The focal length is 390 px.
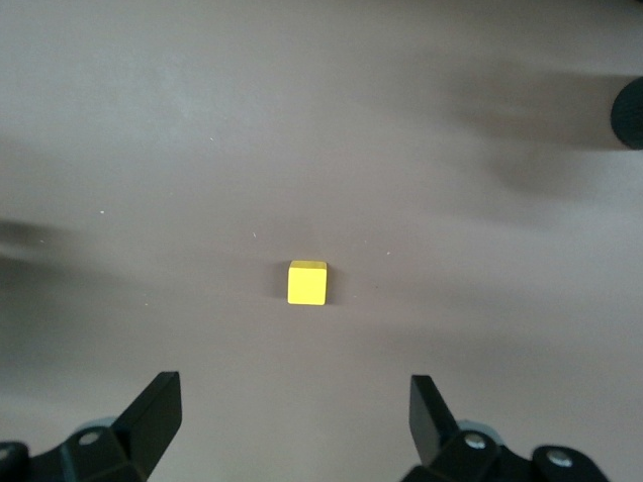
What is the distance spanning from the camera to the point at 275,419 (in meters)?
0.599

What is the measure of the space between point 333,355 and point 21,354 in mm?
476

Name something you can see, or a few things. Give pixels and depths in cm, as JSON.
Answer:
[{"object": "yellow block", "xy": [307, 283], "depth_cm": 51.5}]

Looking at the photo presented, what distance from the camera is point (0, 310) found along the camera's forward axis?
0.586 m

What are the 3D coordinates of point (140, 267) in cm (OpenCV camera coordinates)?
(-26.4, 3.8, 56.8)

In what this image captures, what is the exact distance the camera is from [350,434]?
59.9cm

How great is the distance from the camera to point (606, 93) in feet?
1.656

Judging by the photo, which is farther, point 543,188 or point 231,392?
point 231,392

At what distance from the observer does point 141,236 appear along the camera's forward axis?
0.561 metres

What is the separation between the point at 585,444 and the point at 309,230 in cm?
53.2

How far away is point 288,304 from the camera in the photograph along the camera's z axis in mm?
570

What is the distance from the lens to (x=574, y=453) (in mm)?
98

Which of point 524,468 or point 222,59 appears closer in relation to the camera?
point 524,468

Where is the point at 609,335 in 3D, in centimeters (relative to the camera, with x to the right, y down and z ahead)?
(41.7, 13.8, 55.8)

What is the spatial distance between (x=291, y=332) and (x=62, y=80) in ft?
1.547

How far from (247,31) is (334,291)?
0.370 meters

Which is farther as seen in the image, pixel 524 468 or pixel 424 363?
pixel 424 363

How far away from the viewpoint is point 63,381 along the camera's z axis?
0.602 metres
